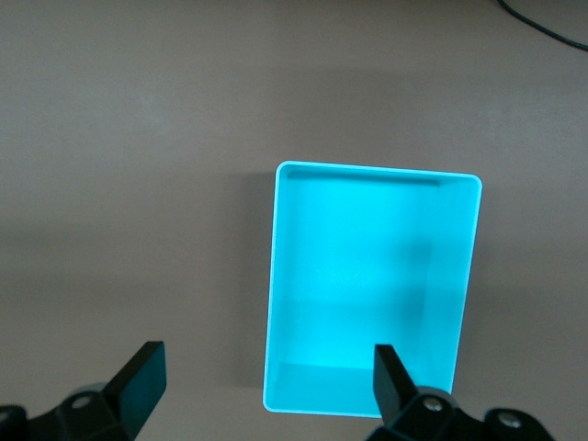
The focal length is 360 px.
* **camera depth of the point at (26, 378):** 56.1 cm.
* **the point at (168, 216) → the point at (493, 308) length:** 50.9 cm.
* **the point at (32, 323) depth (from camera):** 54.8 cm.
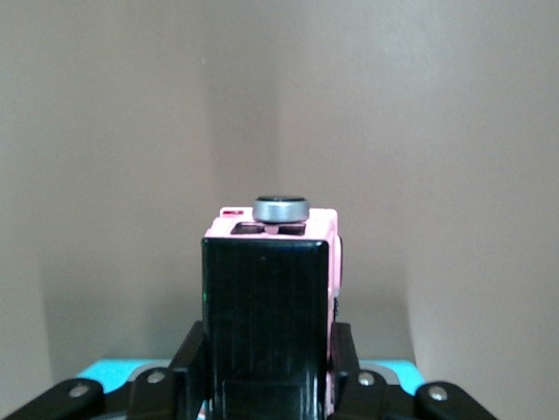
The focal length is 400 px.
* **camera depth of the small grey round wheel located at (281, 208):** 14.3 cm.
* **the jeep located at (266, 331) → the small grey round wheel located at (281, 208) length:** 4.2 cm.
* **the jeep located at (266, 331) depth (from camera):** 13.1 cm.
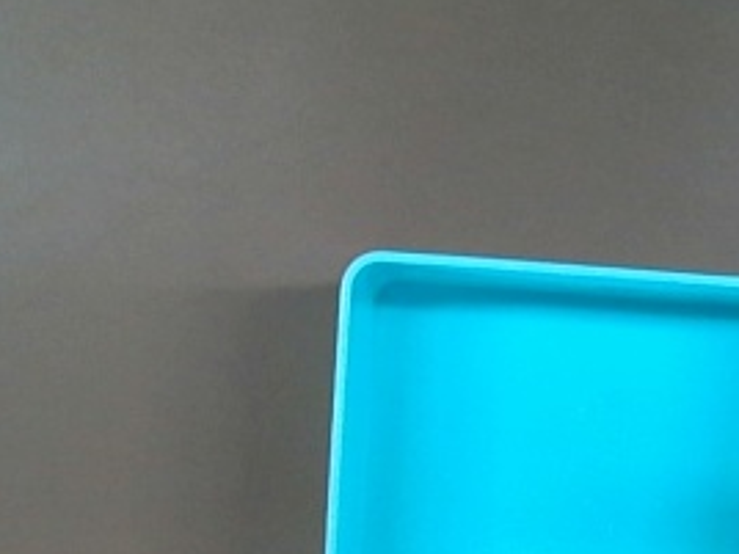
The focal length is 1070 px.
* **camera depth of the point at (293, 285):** 51.9 cm.
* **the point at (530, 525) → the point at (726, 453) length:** 10.2 cm.
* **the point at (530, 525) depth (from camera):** 51.5 cm.
